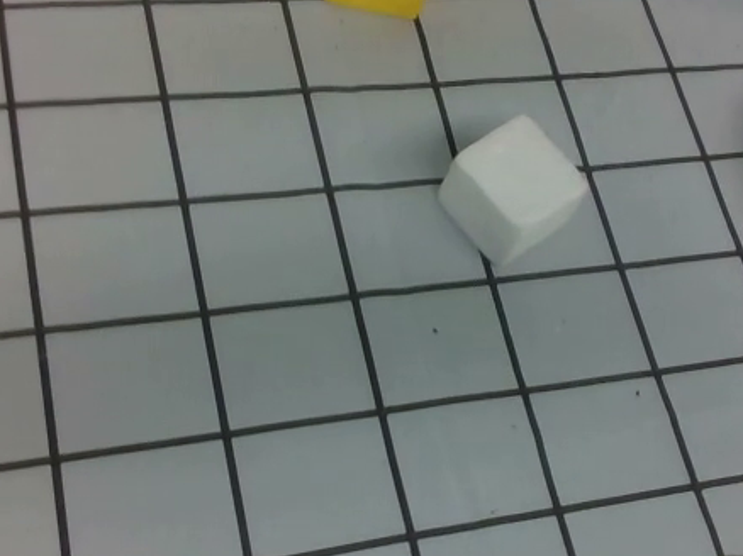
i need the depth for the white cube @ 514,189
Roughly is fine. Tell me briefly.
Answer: Measured from the camera, the white cube @ 514,189 is 35 centimeters away.
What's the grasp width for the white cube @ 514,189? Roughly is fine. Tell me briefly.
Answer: The white cube @ 514,189 is roughly 4 centimeters across.
